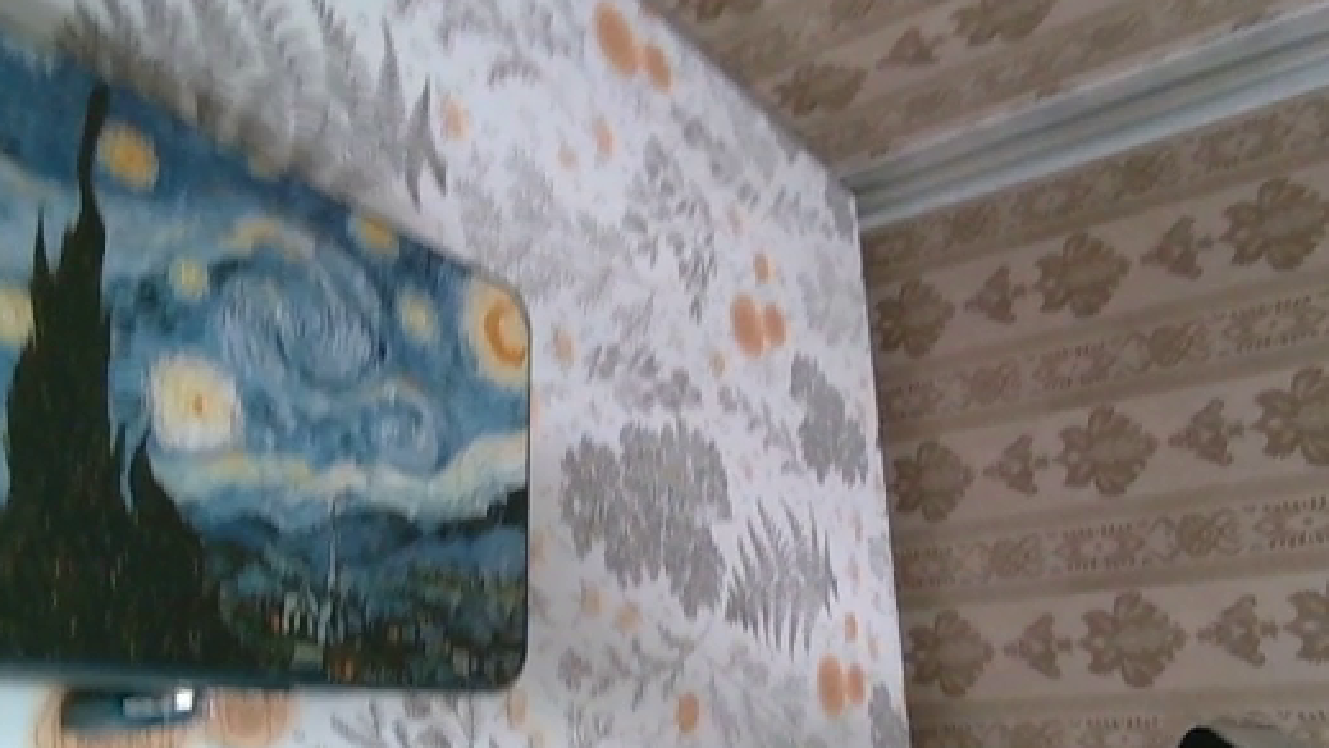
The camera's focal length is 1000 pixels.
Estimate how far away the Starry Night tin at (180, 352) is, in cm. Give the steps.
Actual size ≈ 12.6 cm
Edge pixels: (177, 680), (183, 122)
Size in the image = sqrt((183 - 177)^2 + (680 - 122)^2) = 558 px
Depth = focal length * actual size / size in the image = 1000 * 12.6 / 558 = 22.6 cm
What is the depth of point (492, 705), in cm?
39.1
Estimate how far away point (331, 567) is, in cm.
24.5
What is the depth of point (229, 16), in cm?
33.3
